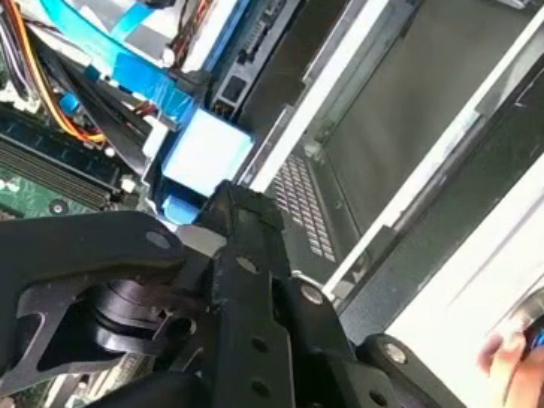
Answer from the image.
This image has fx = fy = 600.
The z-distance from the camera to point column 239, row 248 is 0.13 meters.
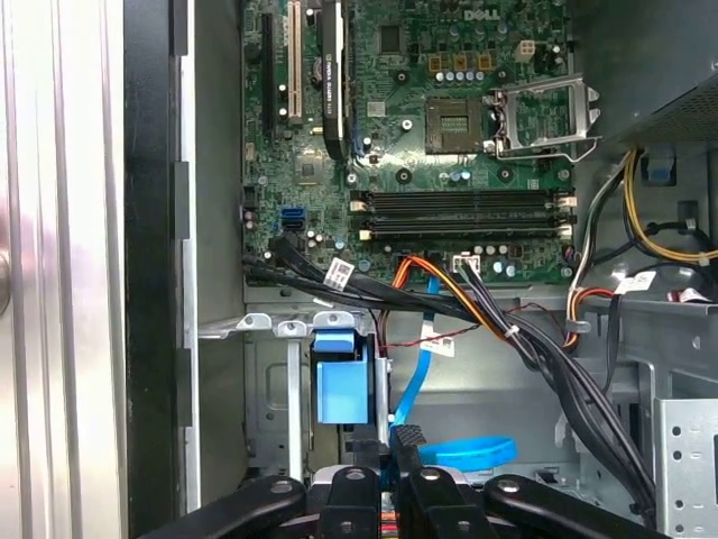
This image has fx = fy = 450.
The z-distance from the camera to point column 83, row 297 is 0.36 meters.
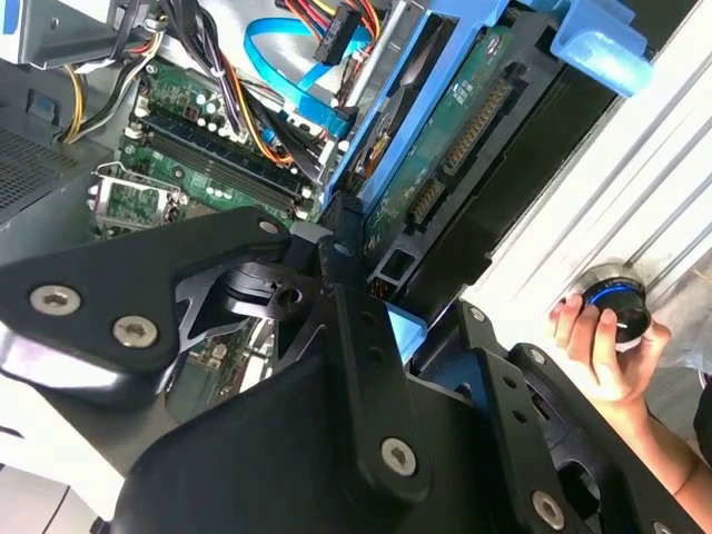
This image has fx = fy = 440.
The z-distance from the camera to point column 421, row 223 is 0.11 meters.
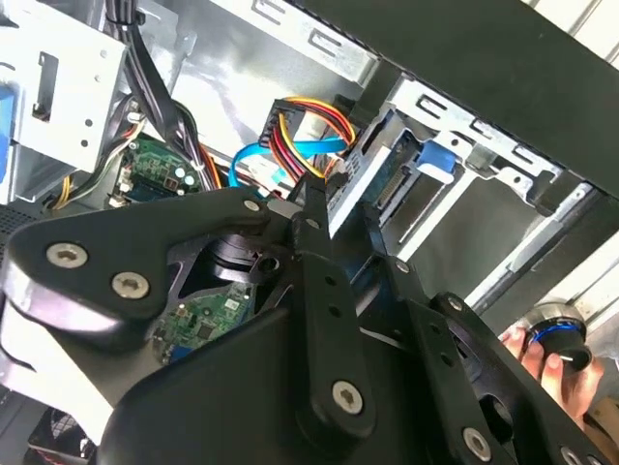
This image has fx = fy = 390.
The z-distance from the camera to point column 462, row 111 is 0.15 meters.
